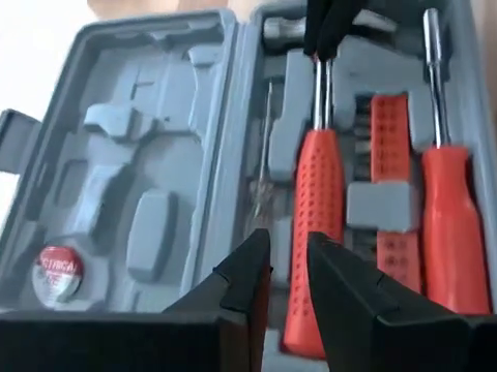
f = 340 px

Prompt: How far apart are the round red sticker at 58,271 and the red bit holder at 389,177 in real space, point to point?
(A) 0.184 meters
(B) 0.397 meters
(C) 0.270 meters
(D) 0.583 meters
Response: A

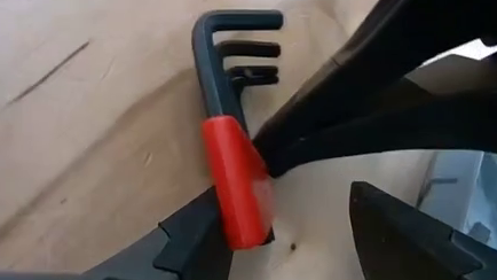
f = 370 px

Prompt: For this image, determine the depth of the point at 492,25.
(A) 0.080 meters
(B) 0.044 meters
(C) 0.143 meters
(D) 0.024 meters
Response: A

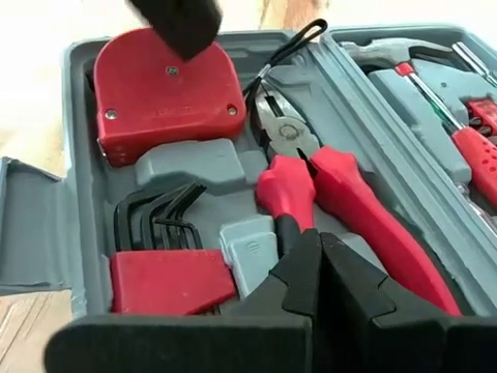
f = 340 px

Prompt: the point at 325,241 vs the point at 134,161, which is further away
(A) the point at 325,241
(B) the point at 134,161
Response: B

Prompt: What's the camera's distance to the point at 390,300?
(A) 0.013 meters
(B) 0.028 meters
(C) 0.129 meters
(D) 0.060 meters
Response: D

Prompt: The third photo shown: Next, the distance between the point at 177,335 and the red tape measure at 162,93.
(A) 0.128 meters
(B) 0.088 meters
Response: A

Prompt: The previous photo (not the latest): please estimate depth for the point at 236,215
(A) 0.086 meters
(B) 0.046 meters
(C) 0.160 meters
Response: A

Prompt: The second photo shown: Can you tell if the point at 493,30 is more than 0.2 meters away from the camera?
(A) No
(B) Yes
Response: A

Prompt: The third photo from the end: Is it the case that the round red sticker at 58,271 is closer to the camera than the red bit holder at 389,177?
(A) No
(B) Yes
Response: A

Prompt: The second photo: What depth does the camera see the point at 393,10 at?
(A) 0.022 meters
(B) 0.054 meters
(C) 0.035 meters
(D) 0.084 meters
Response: D

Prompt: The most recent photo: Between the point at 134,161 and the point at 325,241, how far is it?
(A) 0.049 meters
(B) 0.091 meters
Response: B

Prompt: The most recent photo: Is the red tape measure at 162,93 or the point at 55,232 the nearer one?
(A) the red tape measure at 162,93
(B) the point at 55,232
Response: B

